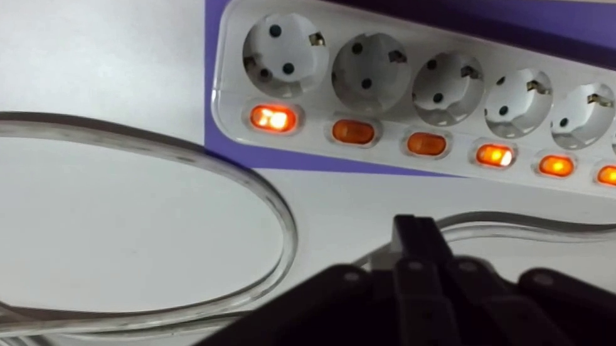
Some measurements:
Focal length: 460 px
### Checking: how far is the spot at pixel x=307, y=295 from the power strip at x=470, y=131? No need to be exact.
7 inches

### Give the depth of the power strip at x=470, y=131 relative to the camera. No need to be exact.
10 inches

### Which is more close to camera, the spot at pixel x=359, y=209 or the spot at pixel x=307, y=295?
the spot at pixel x=307, y=295

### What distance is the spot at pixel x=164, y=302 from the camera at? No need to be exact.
12 inches

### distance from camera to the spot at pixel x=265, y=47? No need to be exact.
9 inches

